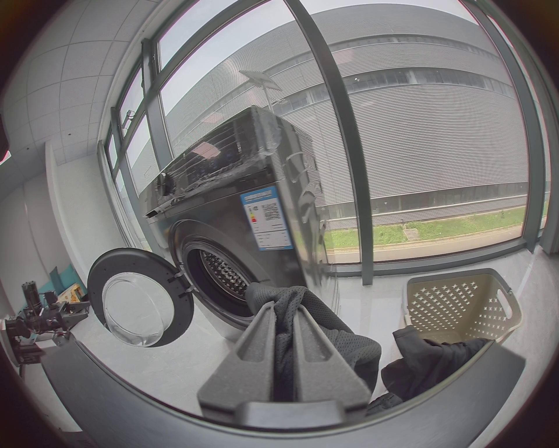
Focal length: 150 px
Question: please estimate depth for the spot at [375, 172]
Answer in a sentence.
Answer: The depth is 682 millimetres.

Question: Checking: how far is the spot at [208, 353] from my camera right now? Tell me briefly.
Answer: 616 millimetres.

Question: Find the distance between the spot at [375, 322] and the camera. Tell me briefly.
Answer: Approximately 572 millimetres.

Question: So how far is the spot at [262, 261] from the spot at [375, 172]? Tell me briefly.
Answer: 736 millimetres or so.

Question: Looking at this photo, what's the depth of the spot at [241, 206]? Answer in a sentence.
Answer: I'd say 258 millimetres.

Question: Please report the distance between the lens and the spot at [262, 261]. Answer in a sentence.
Answer: Its depth is about 296 millimetres.

Question: How far is the spot at [375, 322] from the spot at [270, 91]? Answer in a sentence.
Answer: They're about 1334 millimetres apart.

